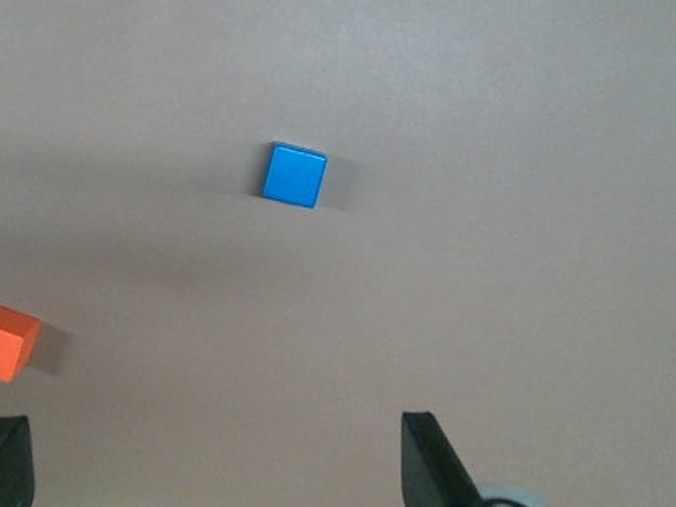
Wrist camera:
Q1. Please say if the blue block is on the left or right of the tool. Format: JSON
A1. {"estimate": "right"}

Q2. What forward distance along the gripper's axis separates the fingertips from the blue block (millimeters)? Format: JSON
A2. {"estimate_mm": 419}

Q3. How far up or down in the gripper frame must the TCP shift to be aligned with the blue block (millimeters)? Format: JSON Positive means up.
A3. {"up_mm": 29}

